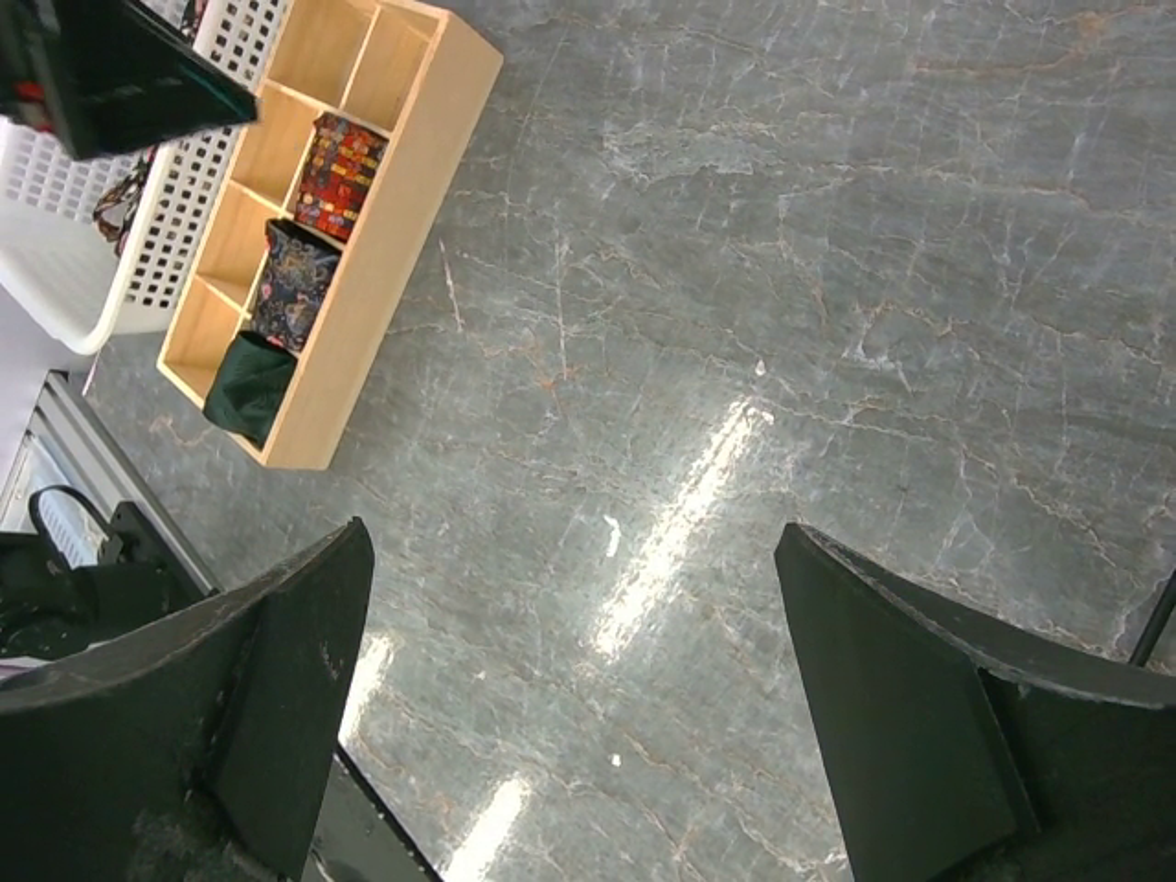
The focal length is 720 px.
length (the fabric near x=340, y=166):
68 mm
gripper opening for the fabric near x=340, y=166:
41 mm
